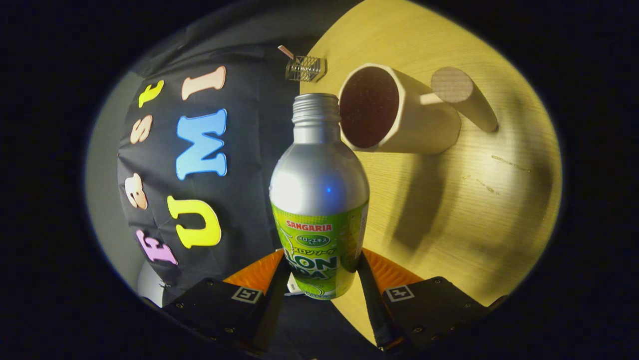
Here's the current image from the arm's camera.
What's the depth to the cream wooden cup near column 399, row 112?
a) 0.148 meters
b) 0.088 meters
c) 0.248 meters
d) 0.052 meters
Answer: b)
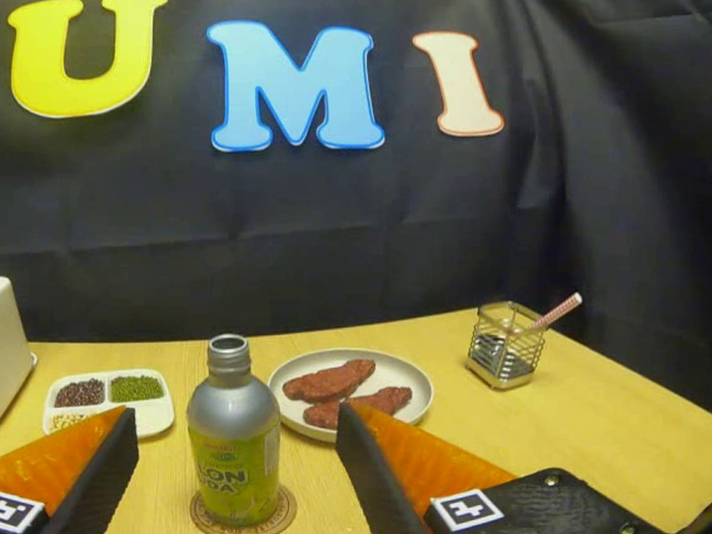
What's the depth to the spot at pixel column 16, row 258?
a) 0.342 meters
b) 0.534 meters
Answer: b)
